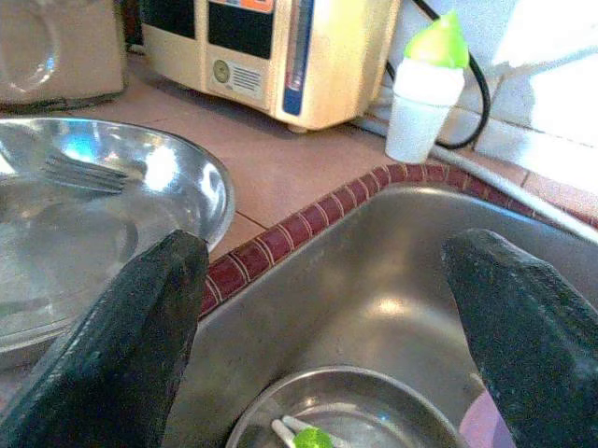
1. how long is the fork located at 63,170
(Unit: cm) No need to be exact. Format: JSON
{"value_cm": 5}
